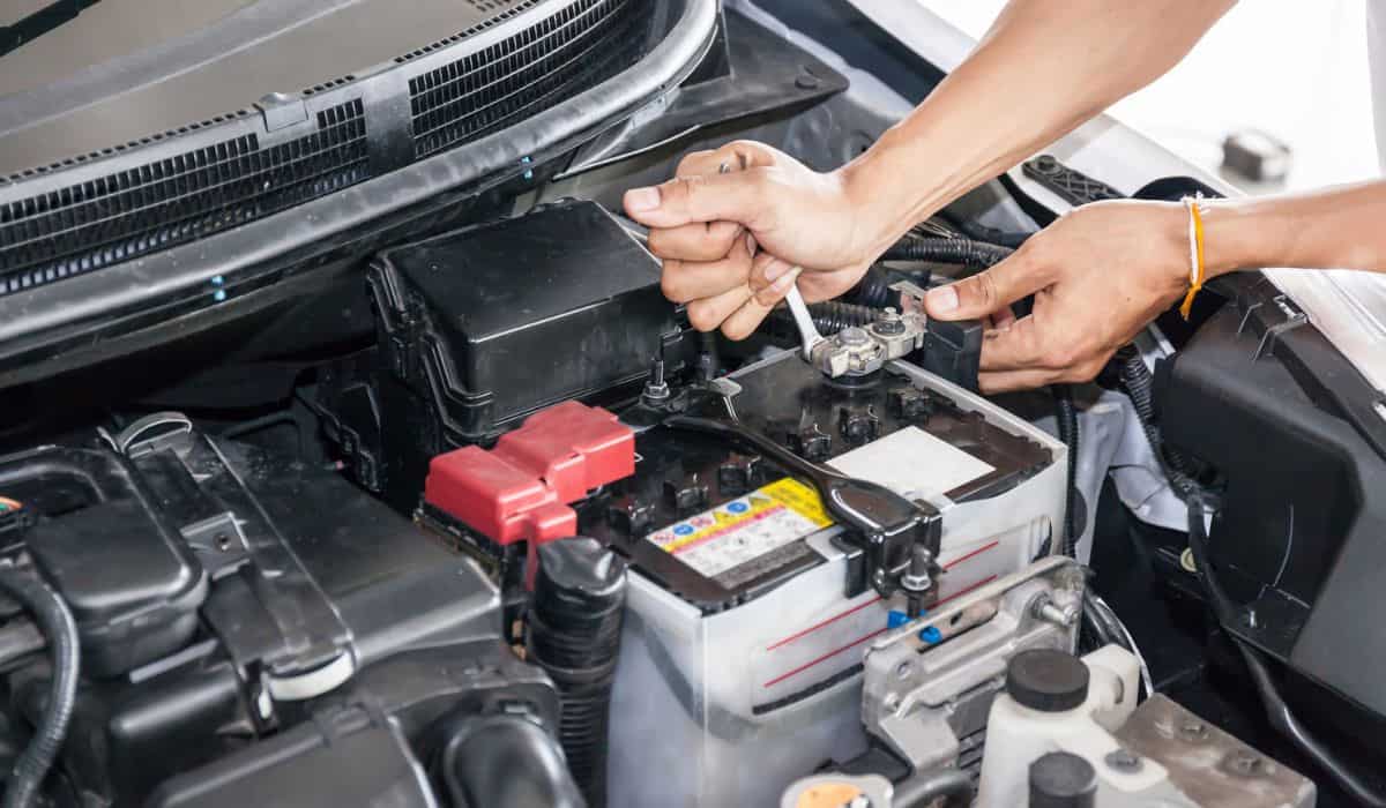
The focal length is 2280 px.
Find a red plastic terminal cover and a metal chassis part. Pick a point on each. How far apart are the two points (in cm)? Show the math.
Red plastic terminal cover: at (533, 474), depth ≈ 115.3 cm
Metal chassis part: at (965, 661), depth ≈ 115.8 cm
Offset in the image plane ≈ 23.9 cm
Depth offset = 115.8 − 115.3 = 0.5 cm
Straight-line distance = √(offset in the image plane² + depth offset²) = √(23.9² + 0.5²) = 23.9 cm
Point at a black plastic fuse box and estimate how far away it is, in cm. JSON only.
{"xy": [518, 313], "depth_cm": 121.0}
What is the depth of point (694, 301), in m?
1.285
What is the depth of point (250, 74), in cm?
123.1
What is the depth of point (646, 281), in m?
1.254
